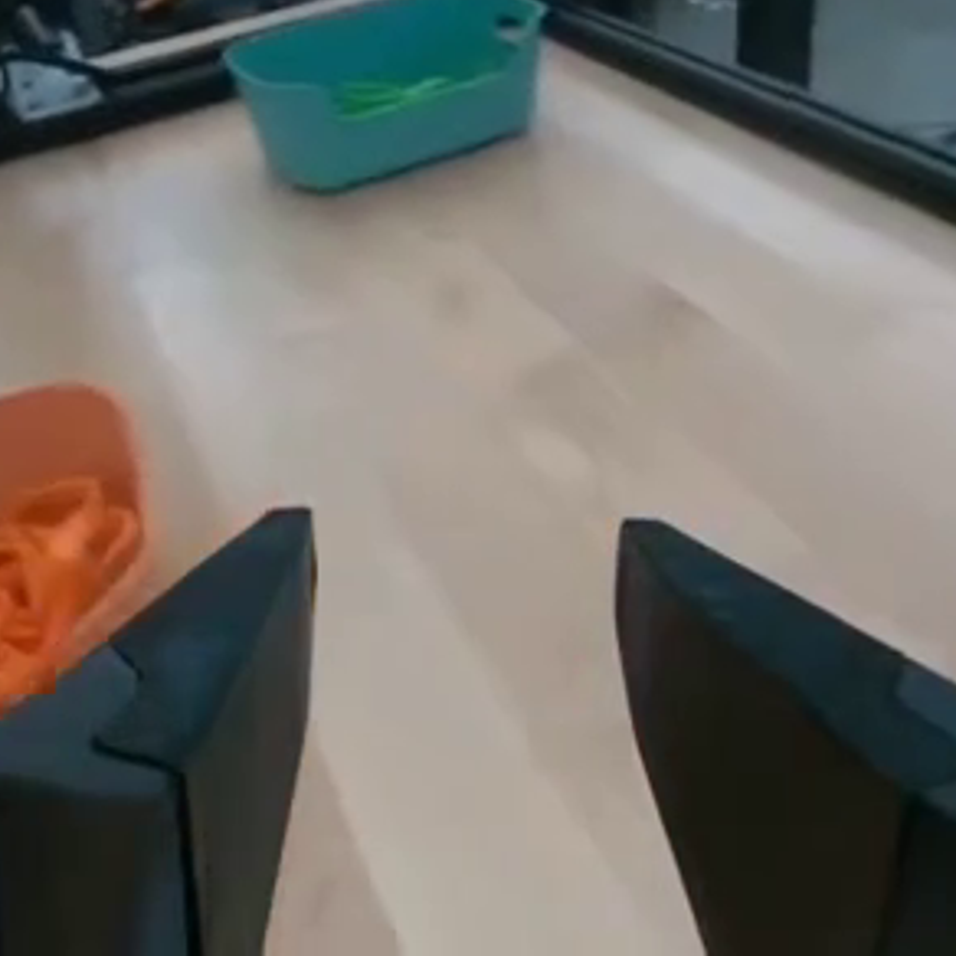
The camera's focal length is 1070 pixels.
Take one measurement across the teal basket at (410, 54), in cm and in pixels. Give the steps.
Real size ≈ 14.6 cm
Opposite edges: (255, 125), (538, 43)
Size in the image = √((538 - 255)² + (125 - 43)²) = 295 px
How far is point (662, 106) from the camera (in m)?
0.557
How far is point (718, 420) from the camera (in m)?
0.333
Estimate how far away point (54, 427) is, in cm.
30.2
